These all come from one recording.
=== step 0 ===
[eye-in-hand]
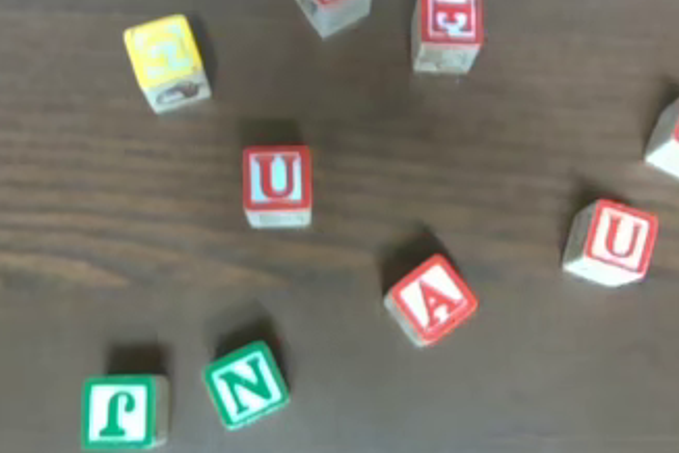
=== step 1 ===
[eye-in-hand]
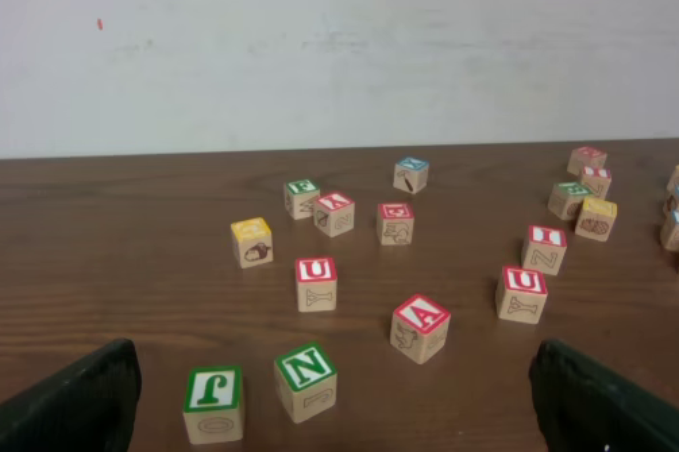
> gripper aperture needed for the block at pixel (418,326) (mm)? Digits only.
43
